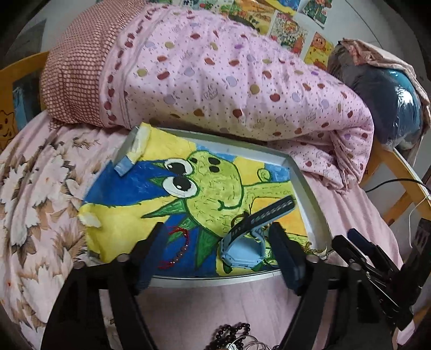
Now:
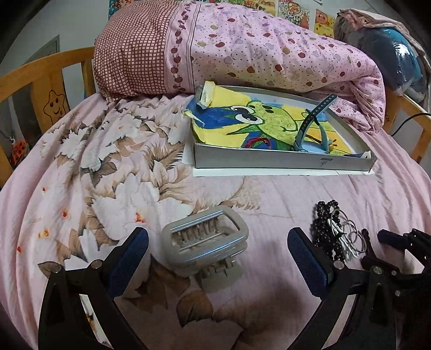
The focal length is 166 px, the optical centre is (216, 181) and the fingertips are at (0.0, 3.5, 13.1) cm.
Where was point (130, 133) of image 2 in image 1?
[52, 194]
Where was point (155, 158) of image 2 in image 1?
[65, 244]
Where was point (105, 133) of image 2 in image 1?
[32, 187]
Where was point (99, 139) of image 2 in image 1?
[26, 200]
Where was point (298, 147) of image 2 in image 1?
[223, 251]
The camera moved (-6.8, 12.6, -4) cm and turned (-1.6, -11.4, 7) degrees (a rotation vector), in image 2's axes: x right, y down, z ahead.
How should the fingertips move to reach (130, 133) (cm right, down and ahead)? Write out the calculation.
In image 1: (52, 194)
Lens distortion: too large to triangulate
Depth by eye ≈ 24.8 cm
Right of the camera ≈ -14.6 cm
Down from the camera ≈ -8.1 cm
Offset = (right, down, depth) - fingertips = (-14.6, -8.1, 24.8) - (0.0, 3.5, 13.1) = (-14.6, -11.6, 11.7) cm
Is that point where the fingertips would close? no
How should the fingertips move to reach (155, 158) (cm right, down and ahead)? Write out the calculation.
In image 1: (65, 244)
Lens distortion: too large to triangulate
Depth by eye ≈ 20.5 cm
Right of the camera ≈ -8.0 cm
Down from the camera ≈ -3.1 cm
Offset = (right, down, depth) - fingertips = (-8.0, -3.1, 20.5) - (0.0, 3.5, 13.1) = (-8.0, -6.6, 7.4) cm
Is that point where the fingertips would close? no
